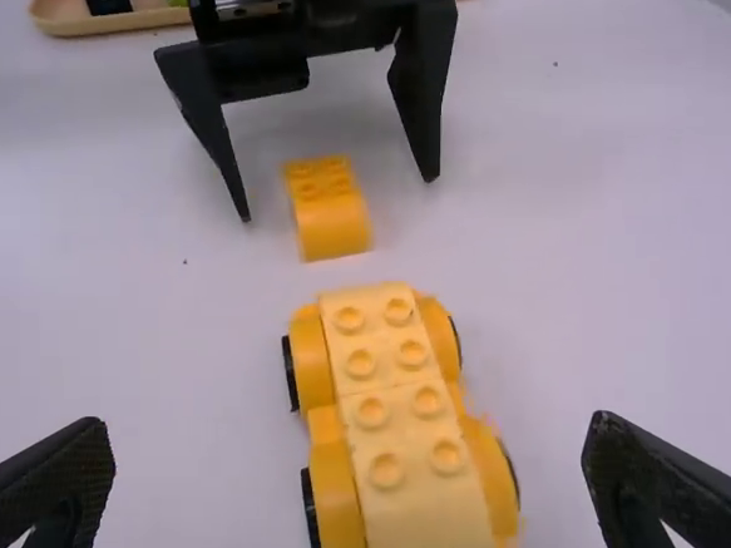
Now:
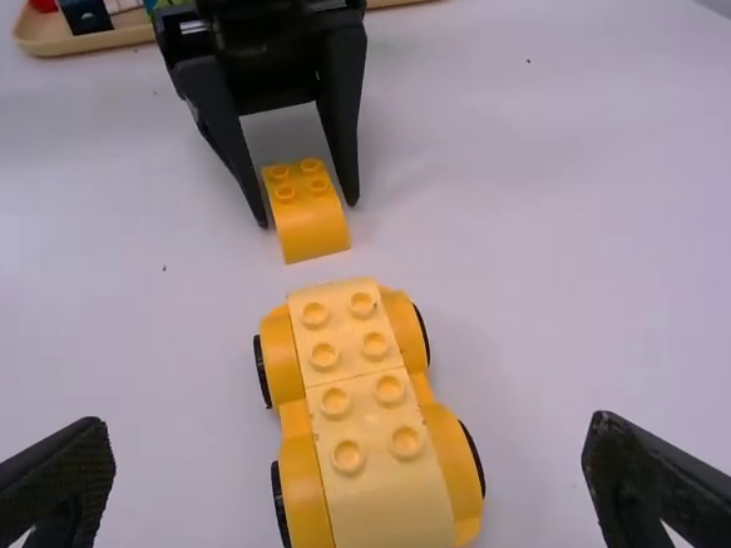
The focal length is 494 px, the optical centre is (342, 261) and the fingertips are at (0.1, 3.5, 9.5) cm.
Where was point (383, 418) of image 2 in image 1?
[422, 430]
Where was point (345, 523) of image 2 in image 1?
[382, 540]
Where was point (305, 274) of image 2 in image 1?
[329, 273]
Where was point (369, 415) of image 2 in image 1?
[407, 428]
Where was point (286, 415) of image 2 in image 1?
[315, 421]
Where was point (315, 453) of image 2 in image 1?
[350, 465]
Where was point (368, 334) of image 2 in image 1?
[404, 342]
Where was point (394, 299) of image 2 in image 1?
[427, 305]
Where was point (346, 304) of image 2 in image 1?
[382, 309]
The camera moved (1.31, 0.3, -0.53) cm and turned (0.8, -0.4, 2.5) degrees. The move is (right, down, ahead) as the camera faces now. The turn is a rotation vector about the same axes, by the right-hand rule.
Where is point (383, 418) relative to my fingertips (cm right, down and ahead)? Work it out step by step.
Match in image 1: (422, 430)
Lens distortion: small
Corrected for the turn = (422, 430) rotated by (-0.8, 0.4, -2.5) degrees = (433, 434)
Disparity in x = 433 - 383 = 50 px
Pixels from centre = 433 - 342 = 91 px
Depth = (focal length × move right - pixels from centre × move ahead) / disparity = (494 × 1.31 - 91 × (-0.53)) / 50 = (647.14 - (-48.23)) / 50 = 695.37 / 50 = 13.9 cm
Right of the camera = (x - centre x) × depth / focal length = (383 - 342) × 13.9 / 494 = 1.2 cm
Down from the camera = (y - centre y) × depth / focal length = (418 - 261) × 13.9 / 494 = 4.4 cm
Offset = (right, down, depth) - fingertips = (1.2, 4.4, 13.9) - (0.1, 3.5, 9.5) = (1.1, 0.9, 4.4) cm
Between the fingers? no
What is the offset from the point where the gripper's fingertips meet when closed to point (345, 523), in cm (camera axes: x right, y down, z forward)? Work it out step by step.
Match in image 1: (382, 540)
Lens distortion: small
Corrected for the turn = (382, 540) rotated by (-0.8, 0.4, -2.5) degrees = (398, 547)
Disparity in x = 398 - 345 = 53 px
Pixels from centre = 398 - 342 = 56 px
Depth = (focal length × move right - pixels from centre × move ahead) / disparity = (494 × 1.31 - 56 × (-0.53)) / 53 = (647.14 - (-29.68)) / 53 = 676.82 / 53 = 12.8 cm
Right of the camera = (x - centre x) × depth / focal length = (345 - 342) × 12.8 / 494 = 0.1 cm
Down from the camera = (y - centre y) × depth / focal length = (523 - 261) × 12.8 / 494 = 6.8 cm
Offset = (right, down, depth) - fingertips = (0.1, 6.8, 12.8) - (0.1, 3.5, 9.5) = (0.0, 3.3, 3.3) cm
Between the fingers? no
